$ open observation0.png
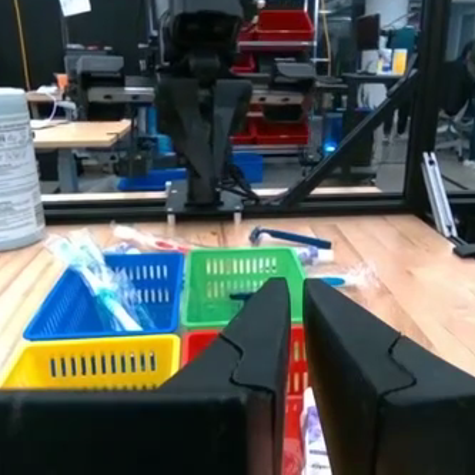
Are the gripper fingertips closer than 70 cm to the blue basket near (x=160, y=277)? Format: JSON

{"answer": true}

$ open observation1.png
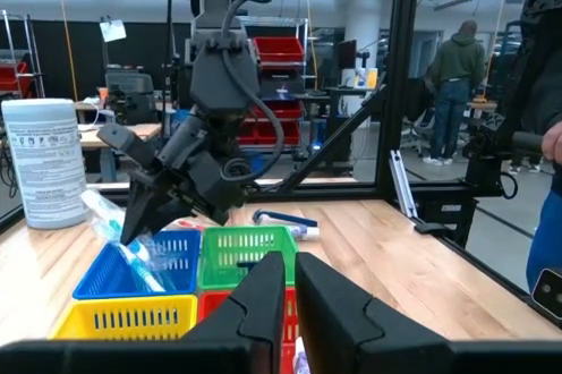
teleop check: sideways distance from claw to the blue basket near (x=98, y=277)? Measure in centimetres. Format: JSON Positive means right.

{"right_cm": -17.6}

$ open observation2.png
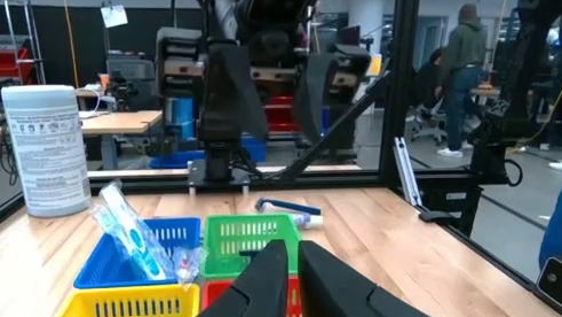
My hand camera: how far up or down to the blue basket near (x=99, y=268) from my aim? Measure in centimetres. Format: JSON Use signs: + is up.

{"up_cm": -14.3}

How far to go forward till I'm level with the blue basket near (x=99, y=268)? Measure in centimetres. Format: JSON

{"answer_cm": 23.4}

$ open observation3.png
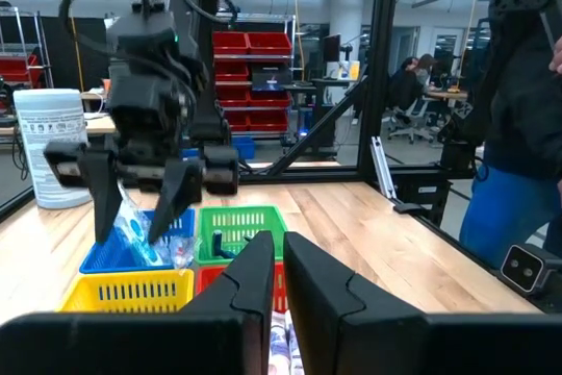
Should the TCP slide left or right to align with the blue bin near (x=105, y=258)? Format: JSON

{"answer": "left"}

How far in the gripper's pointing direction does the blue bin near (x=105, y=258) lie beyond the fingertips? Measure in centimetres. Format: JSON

{"answer_cm": 23.3}

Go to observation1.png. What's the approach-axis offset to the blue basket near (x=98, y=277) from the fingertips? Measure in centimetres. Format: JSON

{"answer_cm": 23.6}

